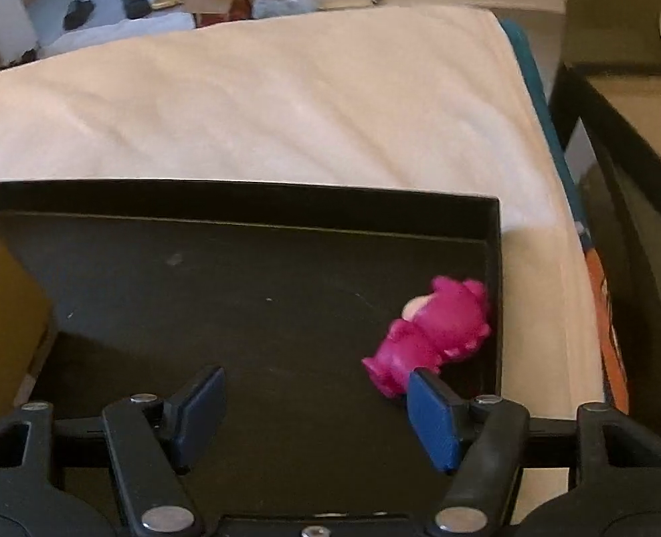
Input: Please compute the straight-line distance between the point at x=176, y=1 and the black tray located at x=233, y=284. Roughly is fine.
Output: It comes to 1.84 m.
Input: Tell me which of the point at x=621, y=377 and the point at x=318, y=169 is more distant from the lens.
Output: The point at x=318, y=169 lies farther out.
Input: Give me the range from the camera to the black tray located at x=233, y=284. Roughly is fine.
Output: That's 0.29 m.
Input: Taking the point at x=12, y=296 as the reference, how far behind it is the point at x=397, y=91 in depth? Roughly is fine.
Output: Depth difference is 0.15 m.
